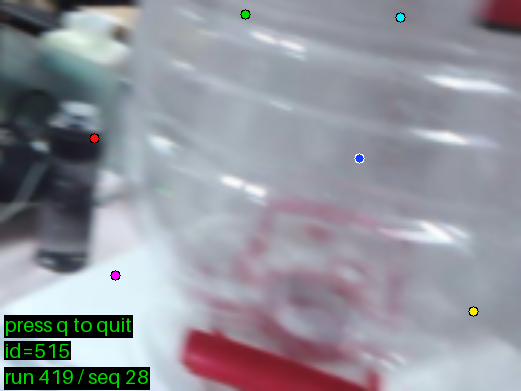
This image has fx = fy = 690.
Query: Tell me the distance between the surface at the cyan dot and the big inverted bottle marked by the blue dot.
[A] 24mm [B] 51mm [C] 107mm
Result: [B]
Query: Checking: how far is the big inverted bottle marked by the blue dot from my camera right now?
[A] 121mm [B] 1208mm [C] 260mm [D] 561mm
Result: [C]
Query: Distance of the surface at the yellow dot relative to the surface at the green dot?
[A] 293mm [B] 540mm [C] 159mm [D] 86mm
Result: [C]
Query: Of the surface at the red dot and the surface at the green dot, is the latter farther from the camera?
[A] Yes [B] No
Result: [B]
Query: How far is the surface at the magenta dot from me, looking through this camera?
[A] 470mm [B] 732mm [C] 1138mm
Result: [A]
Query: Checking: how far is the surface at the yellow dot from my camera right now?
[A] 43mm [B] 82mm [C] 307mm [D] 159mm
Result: [C]
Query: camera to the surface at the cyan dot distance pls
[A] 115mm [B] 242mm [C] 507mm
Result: [B]
